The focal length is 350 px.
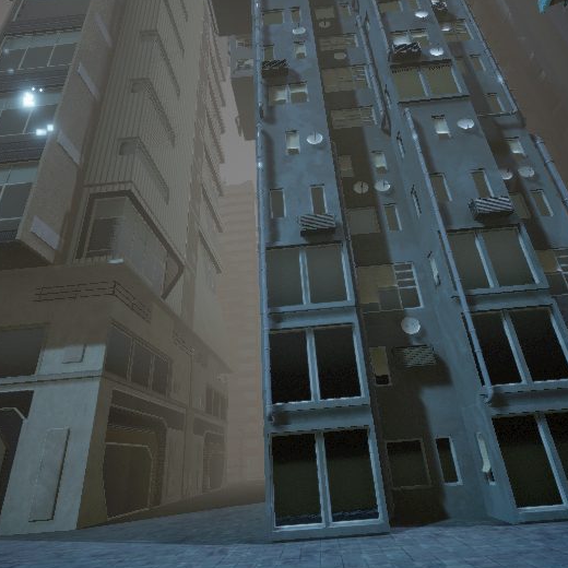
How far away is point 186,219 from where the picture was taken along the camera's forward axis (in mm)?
31489

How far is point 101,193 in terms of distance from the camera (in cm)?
2194

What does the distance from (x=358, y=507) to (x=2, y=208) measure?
20.9 metres

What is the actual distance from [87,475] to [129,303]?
10791 millimetres

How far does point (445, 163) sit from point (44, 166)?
1942cm

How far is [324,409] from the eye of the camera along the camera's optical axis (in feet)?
31.4

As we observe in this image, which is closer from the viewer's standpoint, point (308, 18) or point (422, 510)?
point (422, 510)

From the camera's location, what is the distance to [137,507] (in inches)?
712

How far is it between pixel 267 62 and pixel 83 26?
644 inches

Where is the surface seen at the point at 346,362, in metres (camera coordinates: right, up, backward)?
(1.90, -2.36, -10.25)

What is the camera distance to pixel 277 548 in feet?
25.0

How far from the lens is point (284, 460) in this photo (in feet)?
30.2

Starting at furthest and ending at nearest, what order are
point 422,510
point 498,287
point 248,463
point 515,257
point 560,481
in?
point 248,463 > point 515,257 > point 498,287 > point 422,510 > point 560,481

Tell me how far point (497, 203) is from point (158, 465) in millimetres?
22272

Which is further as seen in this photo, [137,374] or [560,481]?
[137,374]

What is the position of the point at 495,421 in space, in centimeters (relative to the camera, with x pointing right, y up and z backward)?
(578, -375, -909)

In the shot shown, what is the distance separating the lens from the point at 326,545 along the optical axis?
7518 millimetres

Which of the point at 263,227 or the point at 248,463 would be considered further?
the point at 248,463

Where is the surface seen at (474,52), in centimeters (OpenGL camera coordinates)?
(991, 1190, -1835)

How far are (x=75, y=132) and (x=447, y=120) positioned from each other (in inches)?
818

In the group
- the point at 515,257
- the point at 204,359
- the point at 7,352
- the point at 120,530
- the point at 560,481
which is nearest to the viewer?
the point at 560,481

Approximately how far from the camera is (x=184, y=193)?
3165 centimetres

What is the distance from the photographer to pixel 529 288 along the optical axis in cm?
1048
